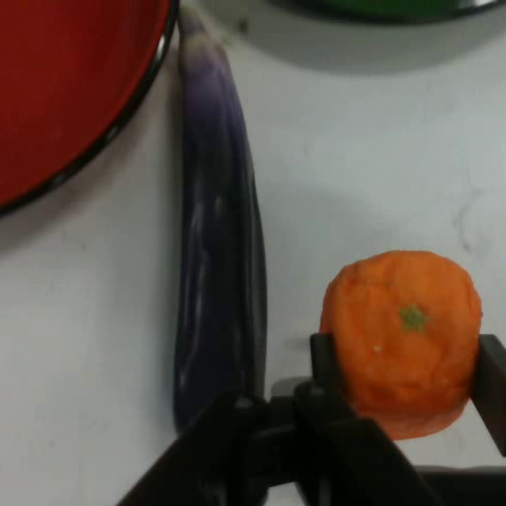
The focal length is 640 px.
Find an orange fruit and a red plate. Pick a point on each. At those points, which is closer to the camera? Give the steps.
Orange fruit: pixel (404, 337), depth: about 16.8 cm
Red plate: pixel (35, 95), depth: about 32.4 cm
Compare the depths: 16.8 < 32.4
Closer: orange fruit
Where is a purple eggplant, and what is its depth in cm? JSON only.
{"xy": [219, 274], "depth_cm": 26.6}
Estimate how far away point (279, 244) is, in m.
0.304
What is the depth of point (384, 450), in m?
0.104
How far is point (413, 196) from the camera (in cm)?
30.7
